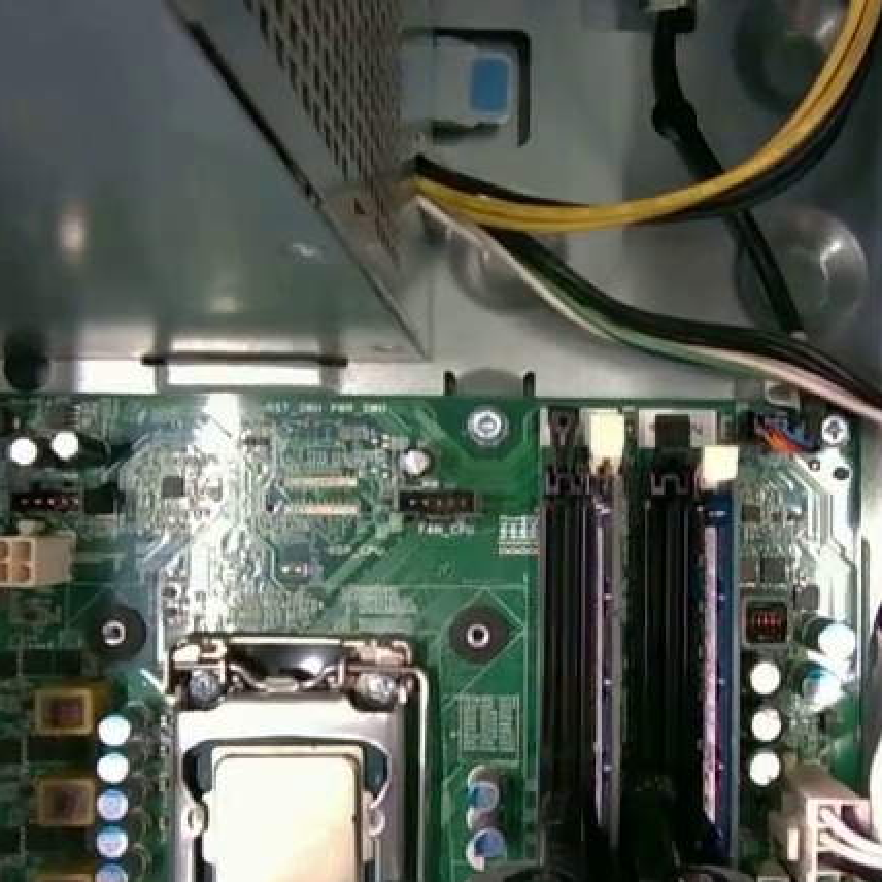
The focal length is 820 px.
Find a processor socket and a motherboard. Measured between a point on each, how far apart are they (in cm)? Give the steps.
Processor socket: at (283, 829), depth ≈ 16.3 cm
Motherboard: at (238, 650), depth ≈ 16.7 cm
Difference across the image ≈ 3.7 cm
Depth difference = 16.7 - 16.3 = 0.4 cm
Total distance = sqrt(difference across the image^2 + depth difference^2) = sqrt(3.7^2 + 0.4^2) = 3.7 cm
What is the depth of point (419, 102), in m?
0.161
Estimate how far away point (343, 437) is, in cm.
17.0
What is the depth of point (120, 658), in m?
0.168
